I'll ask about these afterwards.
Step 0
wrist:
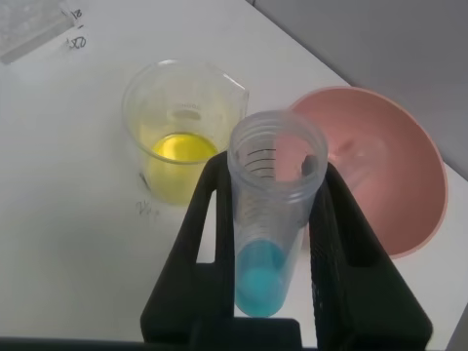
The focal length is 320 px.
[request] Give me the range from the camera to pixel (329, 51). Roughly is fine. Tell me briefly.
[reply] Depth: 37 cm.
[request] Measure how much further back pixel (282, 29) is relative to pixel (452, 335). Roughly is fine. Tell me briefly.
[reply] Close to 10 cm.
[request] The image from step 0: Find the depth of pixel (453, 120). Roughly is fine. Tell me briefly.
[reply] About 32 cm.
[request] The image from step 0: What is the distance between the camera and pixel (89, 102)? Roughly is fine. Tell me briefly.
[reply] Maybe 31 cm.
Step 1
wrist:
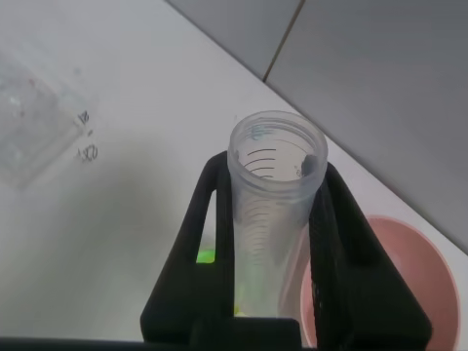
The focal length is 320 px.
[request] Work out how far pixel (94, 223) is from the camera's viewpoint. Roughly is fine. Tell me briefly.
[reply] The depth is 31 cm.
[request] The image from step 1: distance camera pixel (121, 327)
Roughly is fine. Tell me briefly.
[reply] 29 cm, roughly.
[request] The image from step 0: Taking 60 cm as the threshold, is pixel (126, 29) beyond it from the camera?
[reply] no
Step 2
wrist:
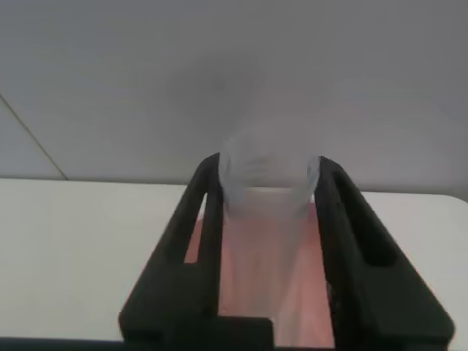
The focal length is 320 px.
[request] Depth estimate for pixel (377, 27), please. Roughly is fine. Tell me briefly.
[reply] Somewhere near 18 cm.
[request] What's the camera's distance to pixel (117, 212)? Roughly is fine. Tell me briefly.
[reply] I'd say 29 cm.
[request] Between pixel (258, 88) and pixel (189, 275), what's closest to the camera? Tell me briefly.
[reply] Pixel (189, 275) is in front.
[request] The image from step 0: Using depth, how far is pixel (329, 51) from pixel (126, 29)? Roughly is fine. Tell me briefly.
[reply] Around 23 cm.
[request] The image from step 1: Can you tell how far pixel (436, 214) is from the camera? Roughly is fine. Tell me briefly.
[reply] Pixel (436, 214) sits about 35 cm away.
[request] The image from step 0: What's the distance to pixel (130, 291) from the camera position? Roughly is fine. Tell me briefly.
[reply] Maybe 26 cm.
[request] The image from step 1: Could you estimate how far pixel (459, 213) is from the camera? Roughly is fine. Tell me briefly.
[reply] I'd say 33 cm.
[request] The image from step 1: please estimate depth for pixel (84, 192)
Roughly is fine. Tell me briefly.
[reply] 32 cm.
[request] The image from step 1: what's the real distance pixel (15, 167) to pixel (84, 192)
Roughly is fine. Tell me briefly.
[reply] Around 7 cm.
